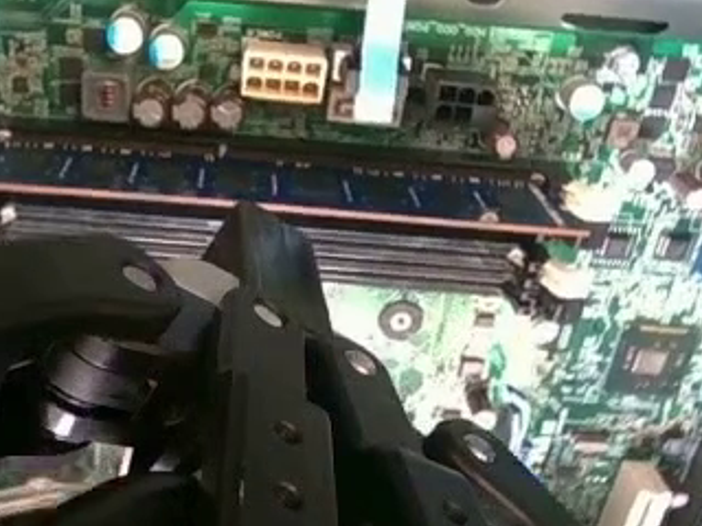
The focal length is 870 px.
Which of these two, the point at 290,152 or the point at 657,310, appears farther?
the point at 657,310

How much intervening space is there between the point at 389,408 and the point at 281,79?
0.100 m

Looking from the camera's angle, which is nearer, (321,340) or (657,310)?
(321,340)

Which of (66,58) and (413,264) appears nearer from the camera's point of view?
(66,58)

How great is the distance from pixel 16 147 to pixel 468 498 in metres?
0.140

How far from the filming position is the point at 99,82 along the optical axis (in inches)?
7.63

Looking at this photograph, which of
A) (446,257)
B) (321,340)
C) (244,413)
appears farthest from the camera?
(446,257)

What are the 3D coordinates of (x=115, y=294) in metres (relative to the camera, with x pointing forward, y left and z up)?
(0.102, 0.028, -0.004)

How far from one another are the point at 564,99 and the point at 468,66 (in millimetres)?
24

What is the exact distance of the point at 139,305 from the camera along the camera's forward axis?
0.104 m

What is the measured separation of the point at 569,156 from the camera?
8.77 inches

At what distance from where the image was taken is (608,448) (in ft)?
0.881

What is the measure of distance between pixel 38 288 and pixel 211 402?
0.023 m

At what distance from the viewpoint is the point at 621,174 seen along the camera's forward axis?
22.6 centimetres

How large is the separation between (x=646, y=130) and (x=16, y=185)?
149 mm

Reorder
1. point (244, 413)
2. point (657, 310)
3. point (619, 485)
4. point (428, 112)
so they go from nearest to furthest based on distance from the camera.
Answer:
point (244, 413) → point (428, 112) → point (657, 310) → point (619, 485)

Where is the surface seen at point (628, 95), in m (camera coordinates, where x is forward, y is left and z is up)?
(0.217, -0.065, 0.040)

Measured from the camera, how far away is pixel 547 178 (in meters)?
0.214

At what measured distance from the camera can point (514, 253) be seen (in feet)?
0.742

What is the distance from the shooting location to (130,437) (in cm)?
10.7

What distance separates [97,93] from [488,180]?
3.68 inches

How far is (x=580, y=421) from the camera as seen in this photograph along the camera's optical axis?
0.863 ft

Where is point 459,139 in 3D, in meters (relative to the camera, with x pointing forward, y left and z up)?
(0.217, -0.026, 0.030)
